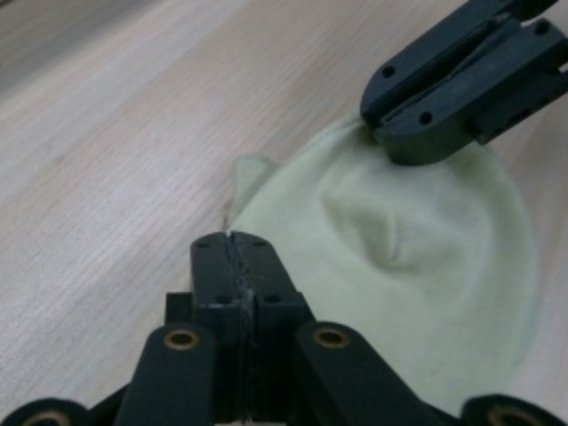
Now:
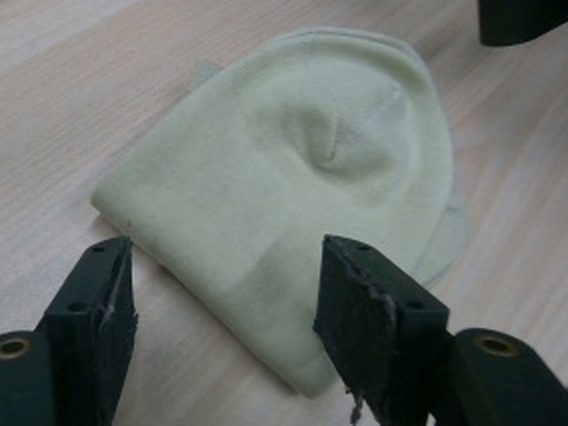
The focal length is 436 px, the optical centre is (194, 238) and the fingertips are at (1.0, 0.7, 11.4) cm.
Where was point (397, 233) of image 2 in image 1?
[481, 332]
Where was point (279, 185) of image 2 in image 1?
[344, 293]
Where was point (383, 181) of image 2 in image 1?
[456, 270]
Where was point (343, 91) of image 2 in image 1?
[393, 186]
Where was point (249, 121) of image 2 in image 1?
[305, 227]
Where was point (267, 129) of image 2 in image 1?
[321, 234]
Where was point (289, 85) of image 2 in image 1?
[336, 185]
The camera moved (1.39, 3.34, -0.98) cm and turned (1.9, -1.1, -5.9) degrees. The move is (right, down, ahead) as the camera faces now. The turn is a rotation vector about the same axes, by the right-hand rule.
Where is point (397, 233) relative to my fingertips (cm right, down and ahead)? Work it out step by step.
Match in image 1: (481, 332)
Lens distortion: small
Corrected for the turn = (481, 332) rotated by (-1.9, 1.1, 5.9) degrees = (484, 379)
Parallax in y = 379 - 233 = 146 px
Pixels from centre = 379 - 238 = 141 px
Depth = (focal length × move down - pixels from centre × move ahead) / parallax = (436 × 3.34 - 141 × (-0.98)) / 146 = (1456.24 - (-138.18)) / 146 = 1594.42 / 146 = 10.9 cm
Right of the camera = (x - centre x) × depth / focal length = (397 - 194) × 10.9 / 436 = 5.1 cm
Down from the camera = (y - centre y) × depth / focal length = (233 - 238) × 10.9 / 436 = -0.1 cm
From the fingertips = (right, down, depth) - fingertips = (5.1, -0.1, 10.9) - (1.0, 0.7, 11.4) = (4.1, -0.8, -0.5) cm
Would the fingertips close on that exact spot? maybe
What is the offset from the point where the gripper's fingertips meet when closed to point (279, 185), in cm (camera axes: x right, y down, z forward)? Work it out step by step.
Match in image 1: (344, 293)
Lens distortion: small
Corrected for the turn = (344, 293) rotated by (-1.9, 1.1, 5.9) degrees = (347, 324)
Parallax in y = 324 - 185 = 139 px
Pixels from centre = 324 - 238 = 86 px
Depth = (focal length × move down - pixels from centre × move ahead) / parallax = (436 × 3.34 - 86 × (-0.98)) / 139 = (1456.24 - (-84.28)) / 139 = 1540.52 / 139 = 11.1 cm
Right of the camera = (x - centre x) × depth / focal length = (279 - 194) × 11.1 / 436 = 2.2 cm
Down from the camera = (y - centre y) × depth / focal length = (185 - 238) × 11.1 / 436 = -1.3 cm
From the fingertips = (right, down, depth) - fingertips = (2.2, -1.3, 11.1) - (1.0, 0.7, 11.4) = (1.2, -2.0, -0.3) cm
Would the fingertips close on that exact spot? no
